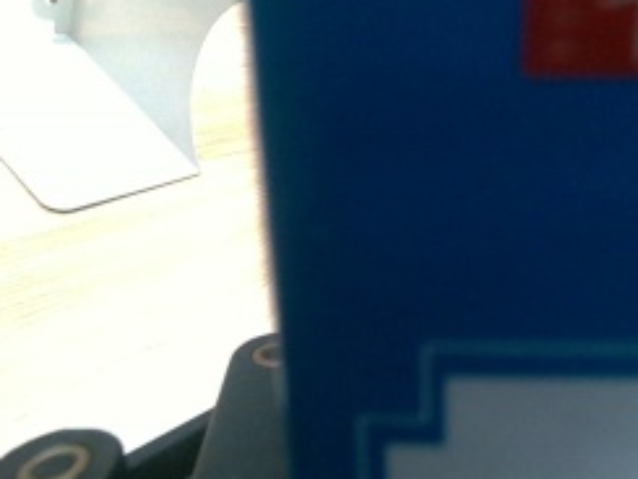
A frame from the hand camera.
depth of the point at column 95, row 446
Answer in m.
0.075 m
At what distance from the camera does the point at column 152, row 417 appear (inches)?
9.4 in
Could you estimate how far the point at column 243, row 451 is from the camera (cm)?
6.9 cm
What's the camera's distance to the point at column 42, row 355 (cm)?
24.2 cm
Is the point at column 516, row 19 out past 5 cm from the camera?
no
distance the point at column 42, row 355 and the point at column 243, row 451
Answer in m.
0.200 m
